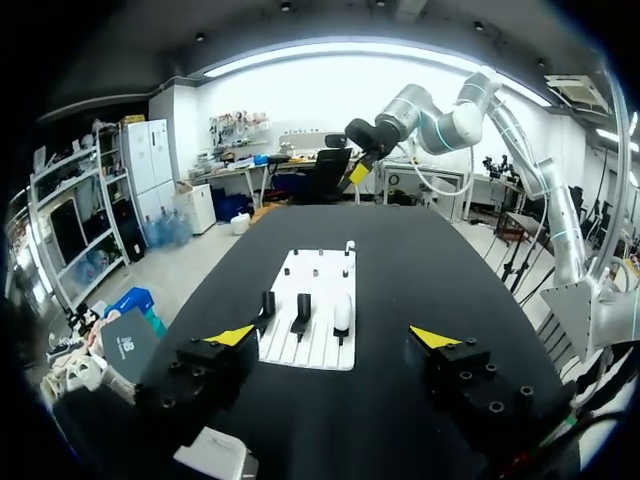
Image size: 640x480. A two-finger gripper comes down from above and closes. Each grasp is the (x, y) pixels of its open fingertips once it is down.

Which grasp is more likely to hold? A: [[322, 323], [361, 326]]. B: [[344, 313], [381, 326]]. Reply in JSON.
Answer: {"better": "A", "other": "finger_hits_object"}

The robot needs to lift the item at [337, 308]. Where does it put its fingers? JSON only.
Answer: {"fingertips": [[327, 319], [357, 321]]}

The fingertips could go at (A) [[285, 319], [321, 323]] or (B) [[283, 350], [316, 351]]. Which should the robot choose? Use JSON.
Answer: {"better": "A", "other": "misses"}

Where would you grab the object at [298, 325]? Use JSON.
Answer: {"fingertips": [[290, 320], [316, 323]]}

